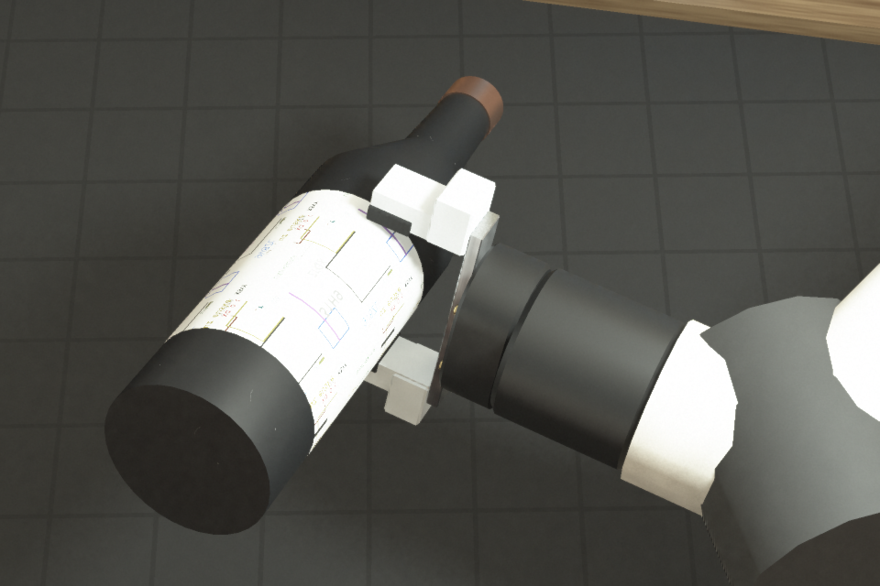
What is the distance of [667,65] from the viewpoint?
1.227 metres

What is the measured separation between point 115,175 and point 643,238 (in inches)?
11.69

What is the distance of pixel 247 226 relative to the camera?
3.801 feet

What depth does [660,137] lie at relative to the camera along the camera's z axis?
1196mm

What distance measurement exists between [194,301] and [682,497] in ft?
1.102

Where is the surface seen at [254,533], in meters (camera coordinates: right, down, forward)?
(-0.093, 0.120, 1.048)

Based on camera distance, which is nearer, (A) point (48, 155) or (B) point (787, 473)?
(B) point (787, 473)

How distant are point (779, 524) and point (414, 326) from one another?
0.315 m

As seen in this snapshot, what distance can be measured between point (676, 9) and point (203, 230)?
1.027ft

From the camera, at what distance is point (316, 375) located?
863 mm

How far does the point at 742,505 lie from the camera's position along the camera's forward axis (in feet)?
2.860

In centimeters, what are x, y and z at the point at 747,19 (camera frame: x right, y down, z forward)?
(18.1, -16.1, 123.8)

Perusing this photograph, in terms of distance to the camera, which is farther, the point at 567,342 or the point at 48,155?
the point at 48,155

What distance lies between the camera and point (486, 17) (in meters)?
1.249

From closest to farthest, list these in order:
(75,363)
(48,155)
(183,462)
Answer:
(183,462)
(75,363)
(48,155)

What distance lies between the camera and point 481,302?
910 mm

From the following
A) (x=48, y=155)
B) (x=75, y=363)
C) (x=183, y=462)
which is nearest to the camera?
(x=183, y=462)

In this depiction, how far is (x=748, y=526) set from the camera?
867 mm

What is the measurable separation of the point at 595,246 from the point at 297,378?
0.336 m

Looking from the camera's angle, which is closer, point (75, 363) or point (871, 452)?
point (871, 452)

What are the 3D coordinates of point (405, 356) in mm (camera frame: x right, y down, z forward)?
(-16, 30, 976)

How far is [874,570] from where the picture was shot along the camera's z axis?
0.890m

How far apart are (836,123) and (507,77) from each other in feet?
0.627
